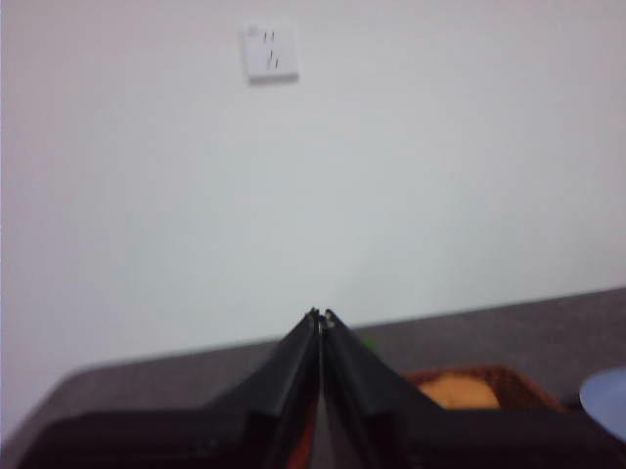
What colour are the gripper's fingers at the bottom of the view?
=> Black
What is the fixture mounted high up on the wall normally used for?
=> It looks like a wall socket, which is used for plugging in electrical devices.
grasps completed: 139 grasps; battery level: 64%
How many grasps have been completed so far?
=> 139 grasps
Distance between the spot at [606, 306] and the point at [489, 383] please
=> 18.6 inches
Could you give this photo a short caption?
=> Gripper over a cluttered surface by a plain wall
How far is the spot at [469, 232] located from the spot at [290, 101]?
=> 16.3 inches
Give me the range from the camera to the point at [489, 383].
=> 20.0 inches
